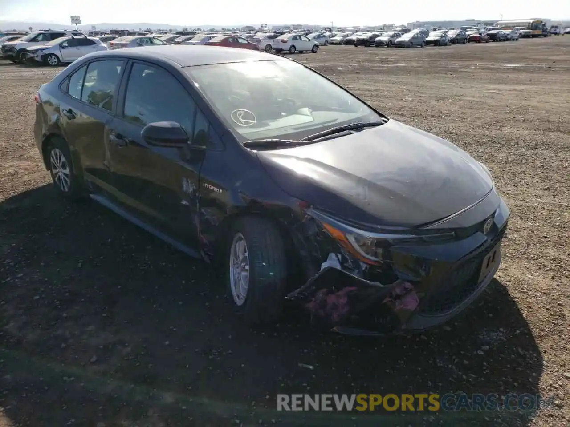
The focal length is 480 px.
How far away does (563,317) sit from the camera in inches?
130

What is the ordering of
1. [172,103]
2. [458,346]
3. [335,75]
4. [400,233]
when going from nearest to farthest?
[400,233], [458,346], [172,103], [335,75]

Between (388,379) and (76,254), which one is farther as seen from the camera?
(76,254)

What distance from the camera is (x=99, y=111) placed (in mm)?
4242

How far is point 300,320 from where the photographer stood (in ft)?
10.4

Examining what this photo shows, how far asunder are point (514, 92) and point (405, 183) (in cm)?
1267

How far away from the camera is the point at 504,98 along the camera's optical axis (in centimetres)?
1245

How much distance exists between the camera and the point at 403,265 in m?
2.53

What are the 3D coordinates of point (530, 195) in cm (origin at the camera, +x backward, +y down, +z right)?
(-548, -20, 280)

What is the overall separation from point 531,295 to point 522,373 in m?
0.93

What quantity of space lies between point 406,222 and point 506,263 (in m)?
1.86

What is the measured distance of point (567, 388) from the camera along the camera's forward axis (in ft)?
8.82

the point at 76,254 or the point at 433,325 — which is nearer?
the point at 433,325

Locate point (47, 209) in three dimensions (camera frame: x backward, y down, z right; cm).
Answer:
(-504, -4, -250)

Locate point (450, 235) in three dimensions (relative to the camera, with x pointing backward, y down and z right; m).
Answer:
(-2.66, 0.13, 0.92)

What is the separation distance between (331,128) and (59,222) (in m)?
2.91

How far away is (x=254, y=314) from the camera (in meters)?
2.97

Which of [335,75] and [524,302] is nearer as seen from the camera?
[524,302]

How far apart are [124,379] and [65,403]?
317mm

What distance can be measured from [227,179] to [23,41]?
27536 millimetres

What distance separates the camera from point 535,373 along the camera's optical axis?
280 cm

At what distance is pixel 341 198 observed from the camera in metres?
2.69

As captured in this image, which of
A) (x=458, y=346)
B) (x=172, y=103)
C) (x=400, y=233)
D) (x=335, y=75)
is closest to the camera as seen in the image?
(x=400, y=233)
